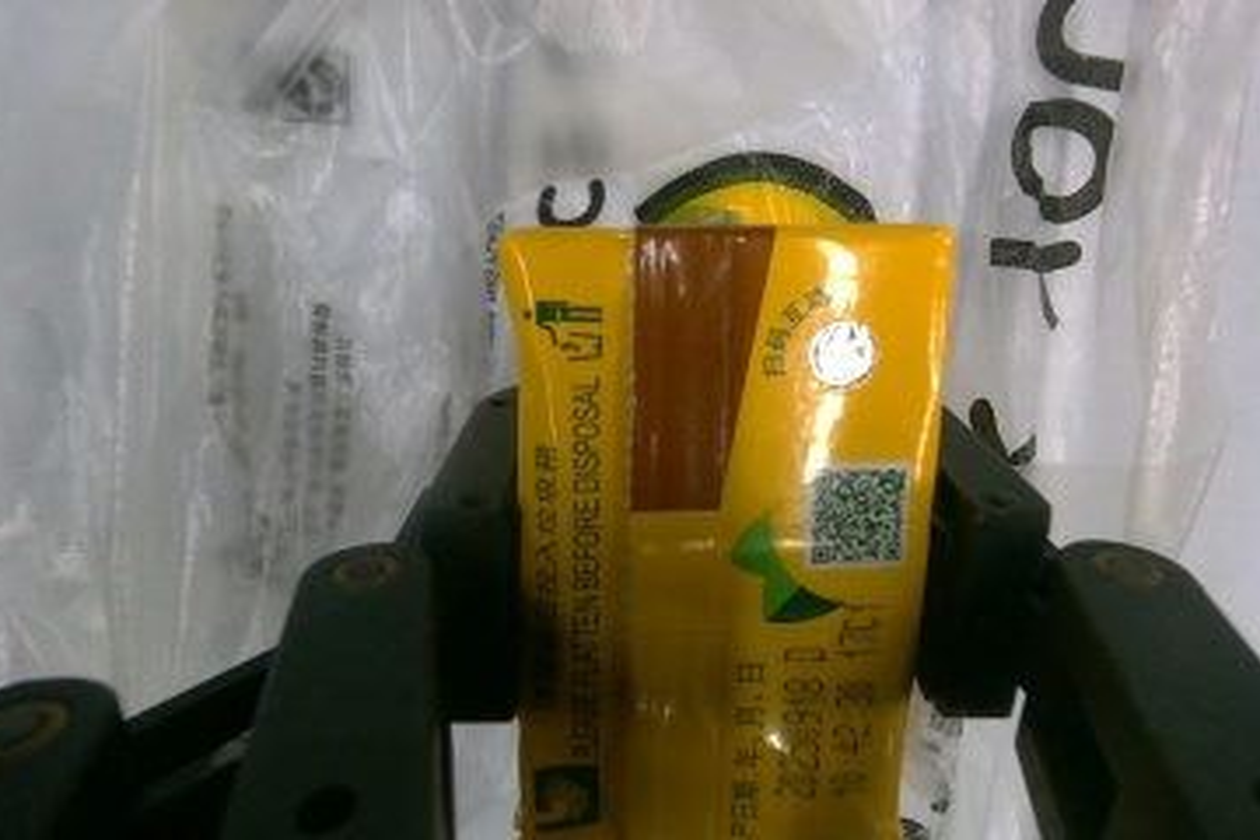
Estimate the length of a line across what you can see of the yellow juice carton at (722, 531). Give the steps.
Actual size ≈ 4.0 cm
Edge pixels: (523, 531), (929, 531)
Size in the image = 929 - 523 = 406 px
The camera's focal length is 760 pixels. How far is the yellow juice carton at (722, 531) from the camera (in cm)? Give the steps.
Depth = focal length × actual size / size in the image = 760 × 4.0 / 406 = 7.5 cm
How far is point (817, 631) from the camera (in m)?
0.075
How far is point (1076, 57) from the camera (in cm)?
16.2
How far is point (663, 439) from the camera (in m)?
0.071
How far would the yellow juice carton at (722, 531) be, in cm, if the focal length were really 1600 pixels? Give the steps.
Depth = focal length × actual size / size in the image = 1600 × 4.0 / 406 = 15.8 cm
